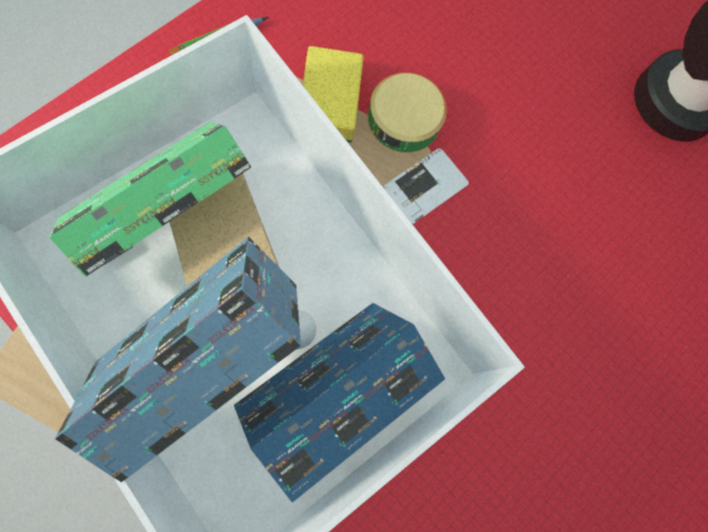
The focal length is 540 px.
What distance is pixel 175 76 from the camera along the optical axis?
0.497 meters

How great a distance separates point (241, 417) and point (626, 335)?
0.412 meters

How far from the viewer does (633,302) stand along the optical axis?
1.939 ft

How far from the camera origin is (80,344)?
50.2 cm

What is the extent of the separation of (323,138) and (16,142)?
0.850 feet

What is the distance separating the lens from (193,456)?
0.507 meters

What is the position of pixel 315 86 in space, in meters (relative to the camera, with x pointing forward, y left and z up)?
(0.582, 0.042, 0.195)

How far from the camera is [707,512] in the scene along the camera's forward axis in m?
0.542

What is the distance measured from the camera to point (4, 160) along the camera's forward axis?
0.450 meters

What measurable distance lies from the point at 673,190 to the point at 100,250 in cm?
61.9

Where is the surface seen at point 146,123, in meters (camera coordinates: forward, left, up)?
(0.530, 0.205, 0.141)

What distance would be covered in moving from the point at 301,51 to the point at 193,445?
0.448 metres

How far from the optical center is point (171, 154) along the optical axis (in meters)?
0.456

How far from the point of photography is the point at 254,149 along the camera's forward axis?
1.937ft

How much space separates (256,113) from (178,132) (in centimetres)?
8.7

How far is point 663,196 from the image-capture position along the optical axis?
0.628 m

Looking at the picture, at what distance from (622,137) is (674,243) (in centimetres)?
13.9

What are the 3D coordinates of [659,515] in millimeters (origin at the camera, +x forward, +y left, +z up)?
(537, -305, -249)
